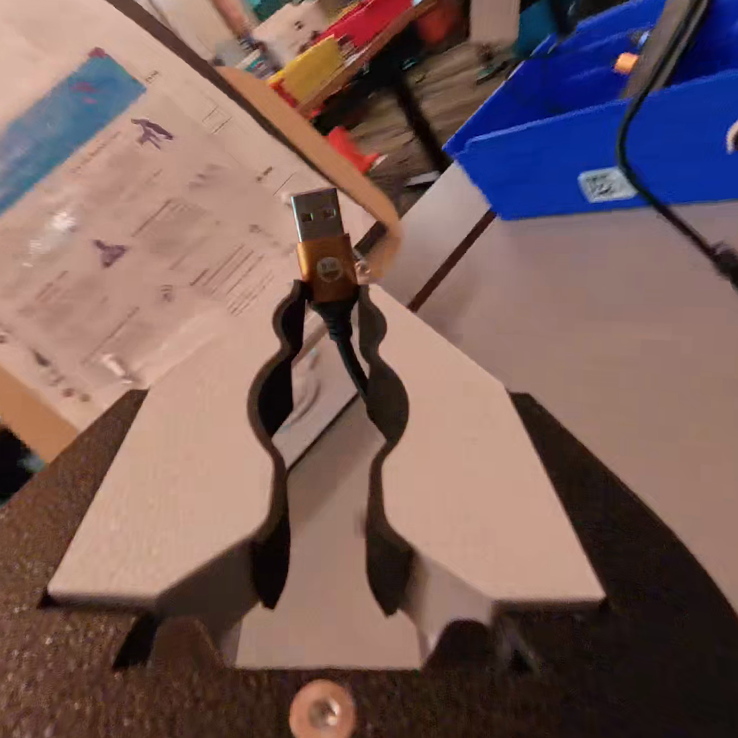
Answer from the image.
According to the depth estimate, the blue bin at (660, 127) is 39.7 centimetres from the camera.
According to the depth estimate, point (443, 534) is 7.4 centimetres from the camera.
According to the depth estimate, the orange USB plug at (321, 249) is 14.0 centimetres from the camera.
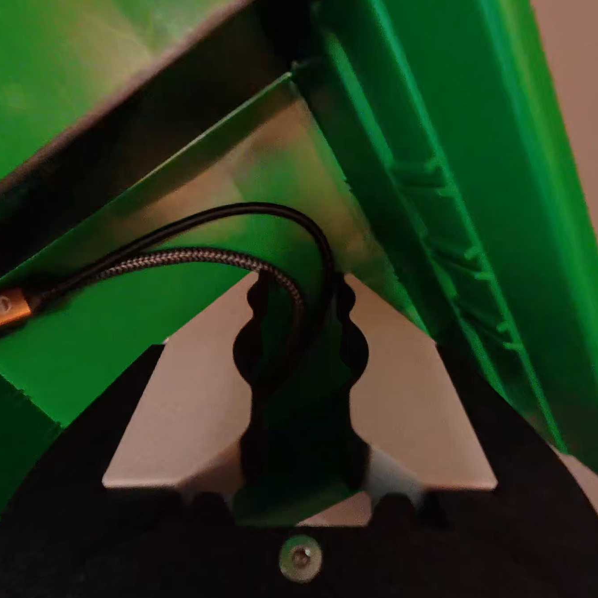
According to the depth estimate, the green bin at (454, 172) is 7.6 centimetres from the camera.
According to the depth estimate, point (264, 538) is 5.1 centimetres from the camera.
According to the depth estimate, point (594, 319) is 6.4 centimetres from the camera.
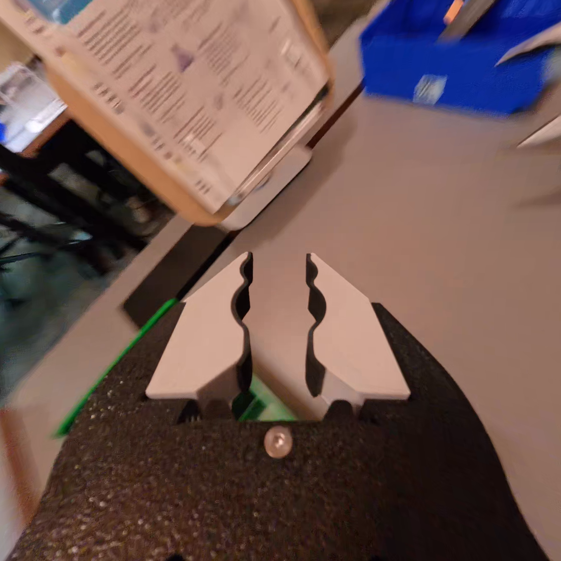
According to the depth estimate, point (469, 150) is 38.1 centimetres from the camera.
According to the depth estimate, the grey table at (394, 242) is 35.6 centimetres from the camera.
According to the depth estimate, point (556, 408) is 23.7 centimetres from the camera.
